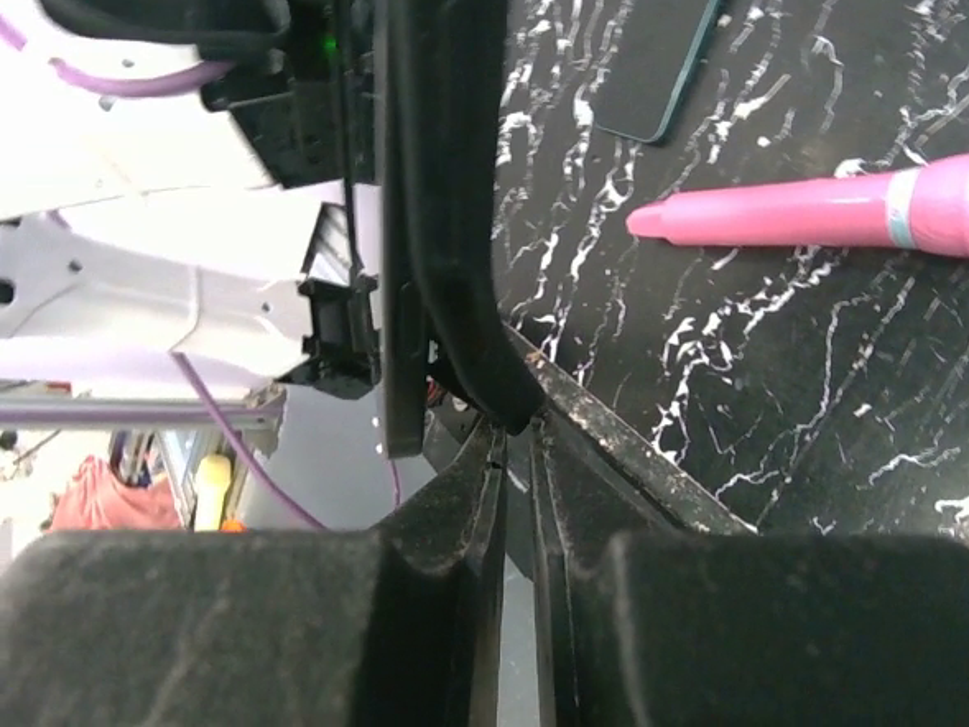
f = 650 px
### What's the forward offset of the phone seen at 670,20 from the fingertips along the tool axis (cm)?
36.2

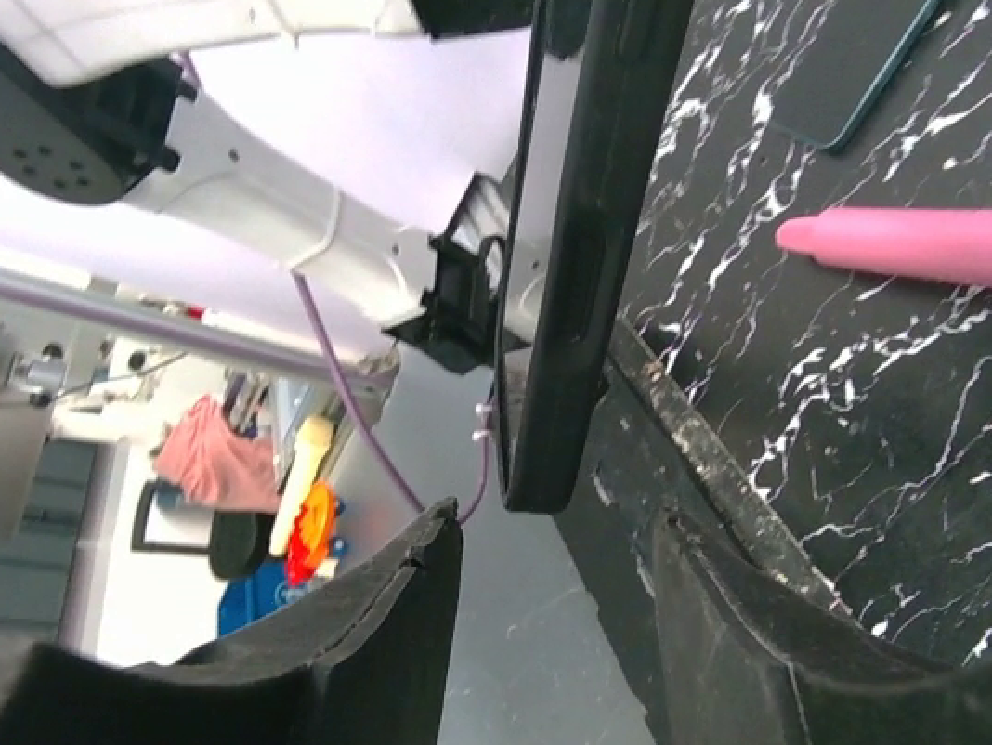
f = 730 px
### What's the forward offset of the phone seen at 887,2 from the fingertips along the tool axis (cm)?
37.6

